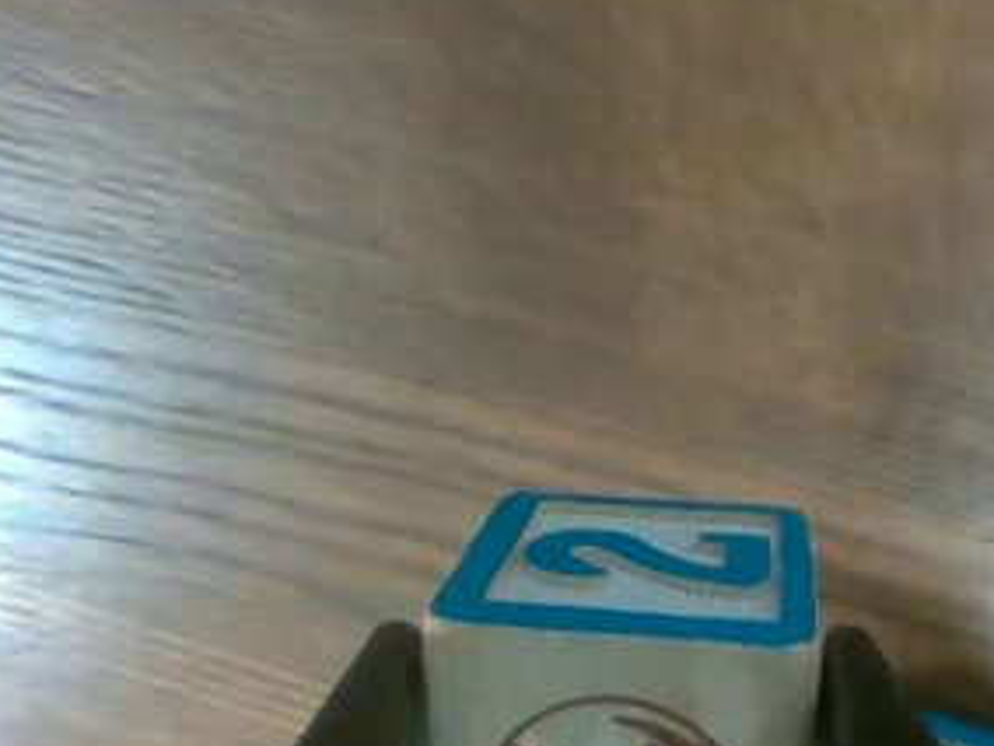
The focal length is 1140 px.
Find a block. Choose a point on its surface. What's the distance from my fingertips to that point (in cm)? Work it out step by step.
Where the fingertips would meet: pixel (617, 690), depth ≈ 9.5 cm
Block: pixel (617, 639), depth ≈ 8.3 cm
Ahead = object depth - fingertip depth = 8.3 - 9.5 = -1.2 cm
Right of the fingertips ≈ 0.0 cm
Down from the fingertips ≈ -0.8 cm
Straight-line distance = sqrt(ahead^2 + right^2 + down^2) = sqrt((-1.2)^2 + 0.0^2 + (-0.8)^2) = 1.4 cm
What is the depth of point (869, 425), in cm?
13.8
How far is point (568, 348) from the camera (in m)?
0.142
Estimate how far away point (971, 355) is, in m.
0.134
